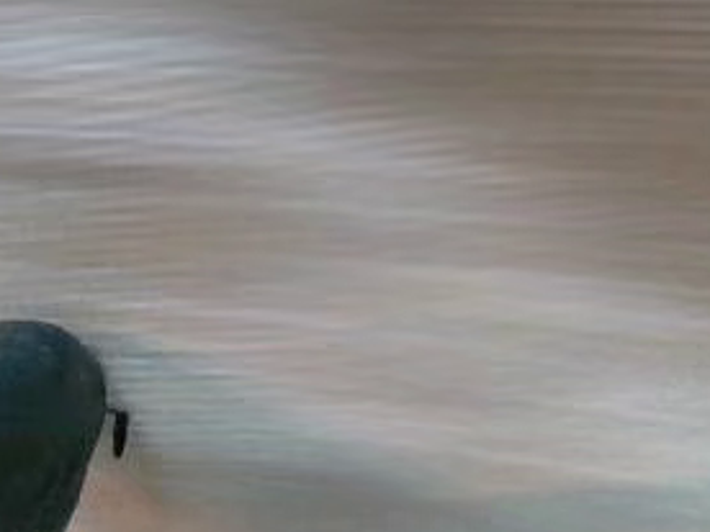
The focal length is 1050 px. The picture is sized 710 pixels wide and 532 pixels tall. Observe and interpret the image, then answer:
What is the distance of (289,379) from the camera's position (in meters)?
0.11

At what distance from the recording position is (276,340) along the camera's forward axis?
0.350ft

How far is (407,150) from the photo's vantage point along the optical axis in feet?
0.30

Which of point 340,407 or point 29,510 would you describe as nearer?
point 29,510

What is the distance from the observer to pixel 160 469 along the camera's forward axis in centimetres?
11.7

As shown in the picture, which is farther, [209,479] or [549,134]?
[209,479]

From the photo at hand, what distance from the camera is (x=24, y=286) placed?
100mm

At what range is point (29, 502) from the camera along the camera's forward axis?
88 mm

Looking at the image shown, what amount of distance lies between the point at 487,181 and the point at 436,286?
0.044 feet

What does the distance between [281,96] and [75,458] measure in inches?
1.66

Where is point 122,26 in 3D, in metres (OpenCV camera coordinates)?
(-0.018, -0.019, 0.082)

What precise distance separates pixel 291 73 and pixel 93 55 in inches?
0.63

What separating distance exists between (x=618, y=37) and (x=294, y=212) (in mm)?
32

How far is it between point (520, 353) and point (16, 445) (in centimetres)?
5.2

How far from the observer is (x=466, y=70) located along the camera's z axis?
0.282 feet

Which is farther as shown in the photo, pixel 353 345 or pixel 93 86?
pixel 353 345

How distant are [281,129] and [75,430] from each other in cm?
3.7

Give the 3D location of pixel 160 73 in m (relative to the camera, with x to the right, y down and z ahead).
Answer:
(-0.016, -0.016, 0.085)

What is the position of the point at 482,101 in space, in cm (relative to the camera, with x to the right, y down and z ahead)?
(1.1, -1.4, 8.8)

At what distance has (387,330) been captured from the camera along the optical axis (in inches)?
4.21

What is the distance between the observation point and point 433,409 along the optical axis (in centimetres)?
11.6
